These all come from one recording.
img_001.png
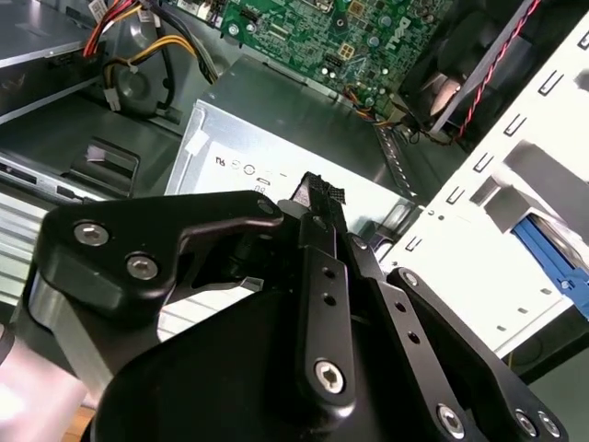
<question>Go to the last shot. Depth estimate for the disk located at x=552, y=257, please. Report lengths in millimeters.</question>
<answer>Roughly 309 mm</answer>
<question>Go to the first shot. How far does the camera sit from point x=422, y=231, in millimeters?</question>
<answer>Roughly 211 mm</answer>
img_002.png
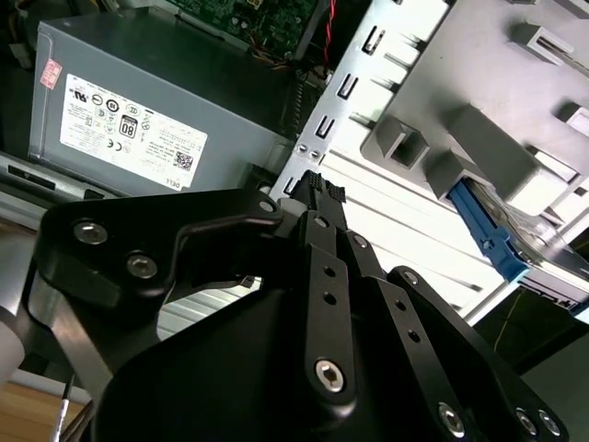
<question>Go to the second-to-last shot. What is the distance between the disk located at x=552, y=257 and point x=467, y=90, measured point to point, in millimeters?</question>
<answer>Roughly 211 mm</answer>
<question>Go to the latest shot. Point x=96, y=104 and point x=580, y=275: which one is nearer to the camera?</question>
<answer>Point x=96, y=104</answer>
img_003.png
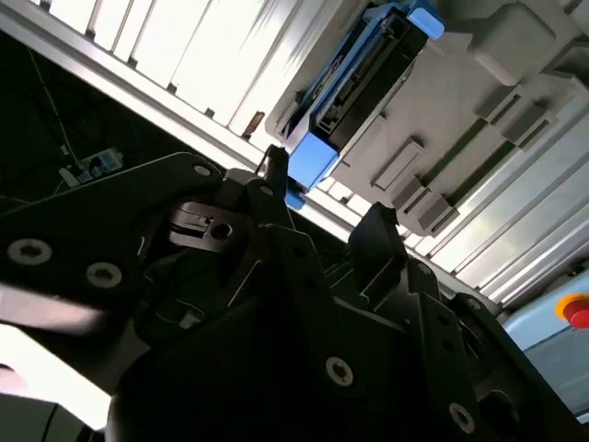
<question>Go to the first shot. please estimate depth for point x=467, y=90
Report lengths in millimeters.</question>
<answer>Roughly 178 mm</answer>
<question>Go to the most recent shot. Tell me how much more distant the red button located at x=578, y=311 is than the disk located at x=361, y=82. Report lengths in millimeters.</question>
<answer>Roughly 193 mm</answer>
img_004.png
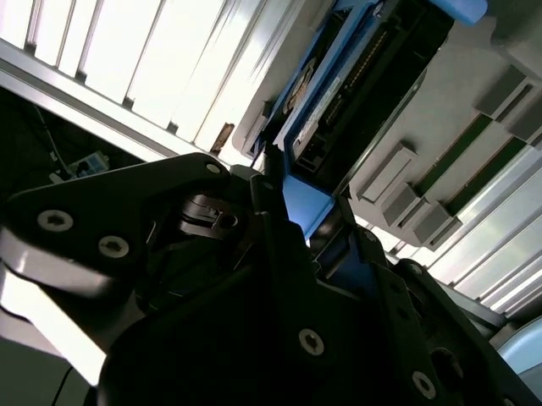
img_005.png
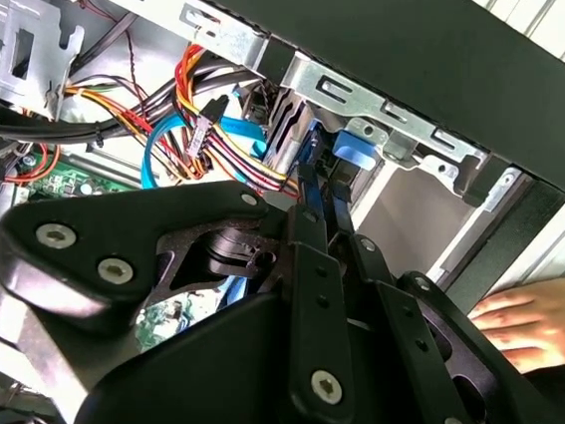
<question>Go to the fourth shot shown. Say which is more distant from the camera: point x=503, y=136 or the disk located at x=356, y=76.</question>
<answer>Point x=503, y=136</answer>
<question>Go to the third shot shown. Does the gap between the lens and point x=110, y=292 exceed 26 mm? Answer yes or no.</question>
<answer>Yes</answer>
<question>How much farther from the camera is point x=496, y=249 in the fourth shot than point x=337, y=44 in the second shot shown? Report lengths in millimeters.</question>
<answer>156 mm</answer>
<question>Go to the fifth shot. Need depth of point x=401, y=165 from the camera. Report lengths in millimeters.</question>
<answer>Roughly 161 mm</answer>
